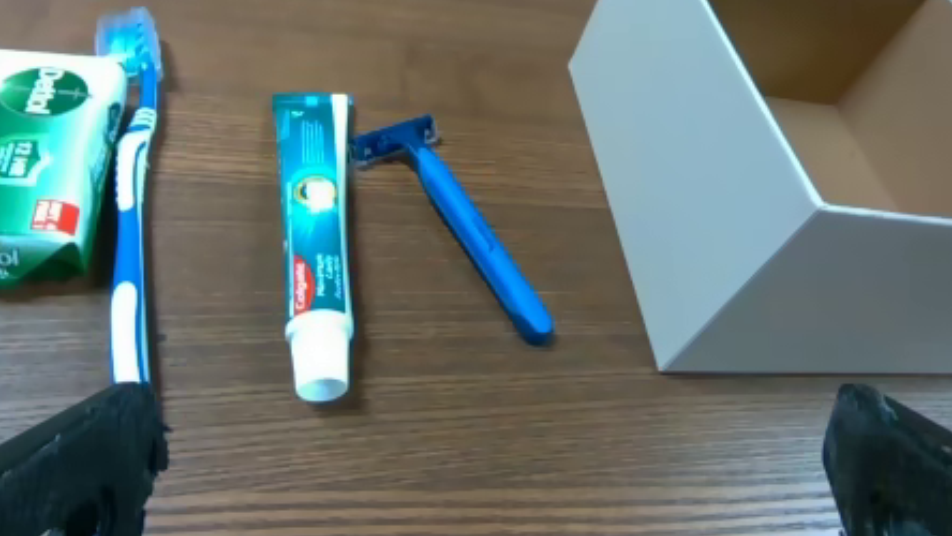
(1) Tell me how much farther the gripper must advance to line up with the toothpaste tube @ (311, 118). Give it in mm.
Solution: about 197 mm
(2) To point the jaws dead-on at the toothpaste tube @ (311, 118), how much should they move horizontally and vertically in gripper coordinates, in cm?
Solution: 7.7 cm left; 3.5 cm down
